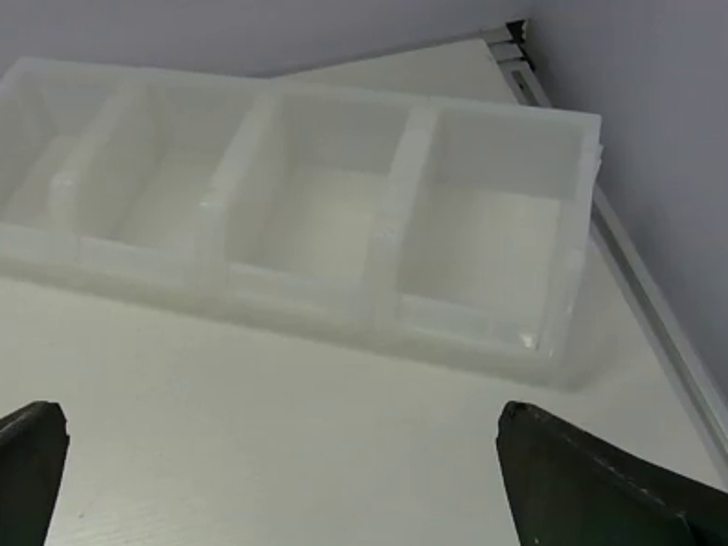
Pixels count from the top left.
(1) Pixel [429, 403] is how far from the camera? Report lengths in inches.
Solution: 19
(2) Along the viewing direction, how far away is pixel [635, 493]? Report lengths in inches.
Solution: 4
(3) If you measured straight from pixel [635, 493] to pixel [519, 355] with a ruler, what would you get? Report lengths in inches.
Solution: 15
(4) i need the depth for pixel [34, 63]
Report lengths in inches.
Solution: 24
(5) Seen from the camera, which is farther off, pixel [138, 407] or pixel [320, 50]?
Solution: pixel [320, 50]
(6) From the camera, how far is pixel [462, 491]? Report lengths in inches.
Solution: 17
